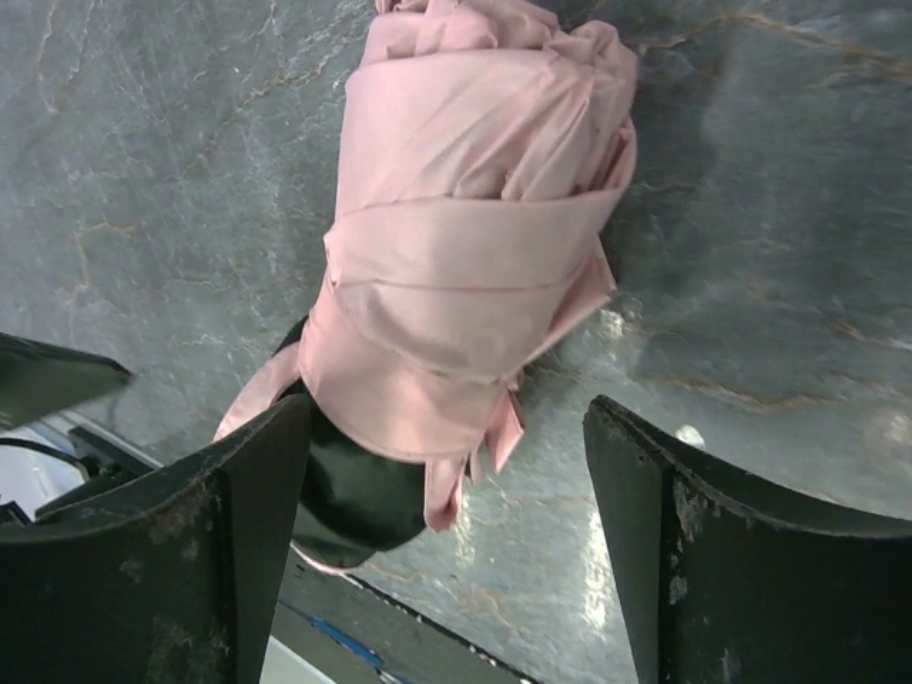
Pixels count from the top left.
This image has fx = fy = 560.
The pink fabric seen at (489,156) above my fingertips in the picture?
yes
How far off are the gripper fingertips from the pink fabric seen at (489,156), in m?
0.068
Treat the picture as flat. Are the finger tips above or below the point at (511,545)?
above
